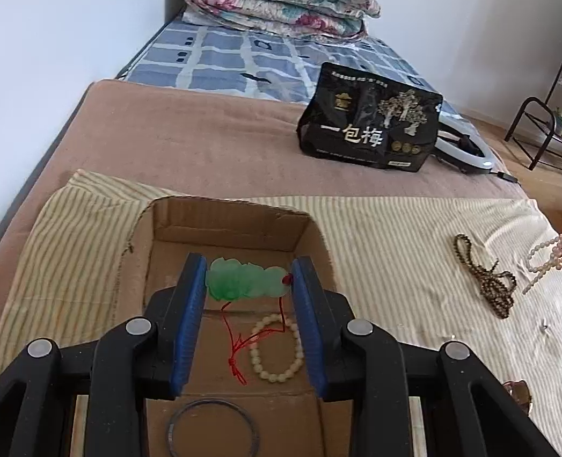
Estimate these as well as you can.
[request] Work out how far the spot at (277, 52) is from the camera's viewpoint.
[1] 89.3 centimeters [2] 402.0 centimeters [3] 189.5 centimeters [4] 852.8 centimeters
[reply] 1
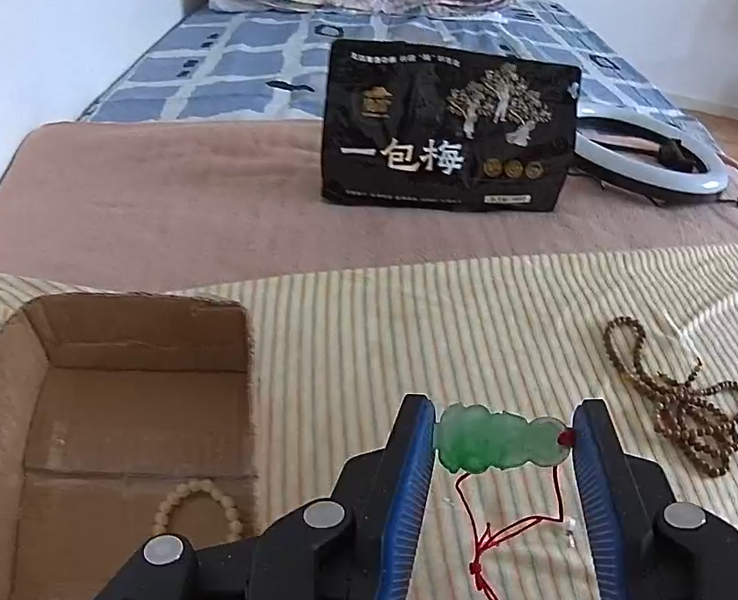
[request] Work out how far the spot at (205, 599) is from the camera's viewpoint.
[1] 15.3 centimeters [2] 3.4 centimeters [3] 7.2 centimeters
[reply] 3
